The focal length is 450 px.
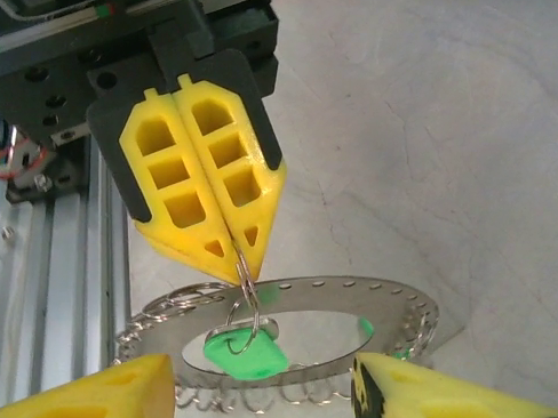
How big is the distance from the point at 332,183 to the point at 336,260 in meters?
0.07

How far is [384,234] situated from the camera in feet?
1.03

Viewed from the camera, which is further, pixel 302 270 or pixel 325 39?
pixel 325 39

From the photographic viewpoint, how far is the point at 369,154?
35.5cm

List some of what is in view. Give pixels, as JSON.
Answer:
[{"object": "keyring", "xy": [397, 310]}]

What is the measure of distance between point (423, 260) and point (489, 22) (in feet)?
0.87

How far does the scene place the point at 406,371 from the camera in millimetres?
81

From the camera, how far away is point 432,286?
0.29 meters

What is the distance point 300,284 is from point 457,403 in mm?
73

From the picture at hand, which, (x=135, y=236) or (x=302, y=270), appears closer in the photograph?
(x=302, y=270)

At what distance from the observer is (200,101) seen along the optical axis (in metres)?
0.13

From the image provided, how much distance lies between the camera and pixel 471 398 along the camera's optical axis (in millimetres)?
72

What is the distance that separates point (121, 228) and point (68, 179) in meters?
0.07

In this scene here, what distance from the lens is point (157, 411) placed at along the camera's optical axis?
79 millimetres

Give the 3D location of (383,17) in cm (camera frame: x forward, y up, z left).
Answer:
(44.9, 19.0, -10.3)

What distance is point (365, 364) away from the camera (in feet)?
0.27

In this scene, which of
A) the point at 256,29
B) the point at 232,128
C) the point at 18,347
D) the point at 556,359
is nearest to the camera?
the point at 232,128

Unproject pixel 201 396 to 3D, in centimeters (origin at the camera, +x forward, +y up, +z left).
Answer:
(26.7, -11.3, 4.6)
